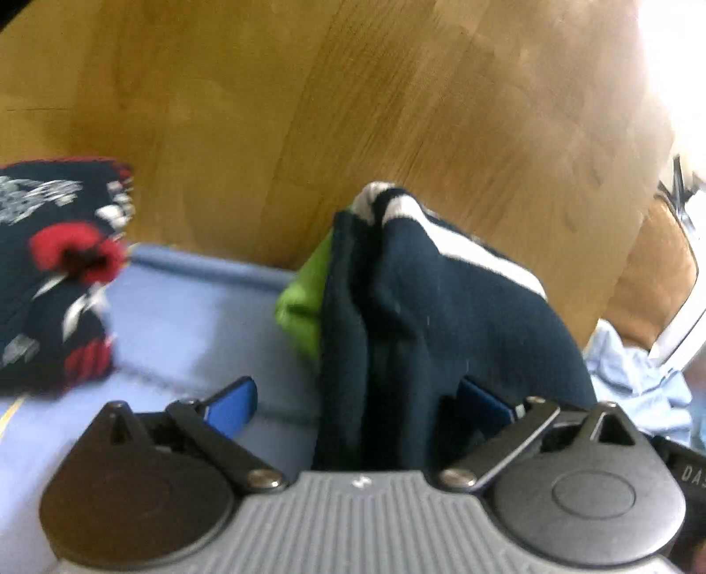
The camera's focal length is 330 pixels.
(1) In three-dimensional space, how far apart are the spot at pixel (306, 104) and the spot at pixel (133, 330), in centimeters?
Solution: about 17.1cm
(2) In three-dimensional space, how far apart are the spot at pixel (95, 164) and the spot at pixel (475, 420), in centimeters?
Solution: about 24.0cm
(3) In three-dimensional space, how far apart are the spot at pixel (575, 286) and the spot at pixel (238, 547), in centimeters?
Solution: about 35.6cm
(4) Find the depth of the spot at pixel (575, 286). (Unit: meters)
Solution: about 0.291m
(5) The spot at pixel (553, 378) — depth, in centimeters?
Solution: about 14.1cm
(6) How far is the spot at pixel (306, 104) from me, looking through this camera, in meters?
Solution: about 0.182m
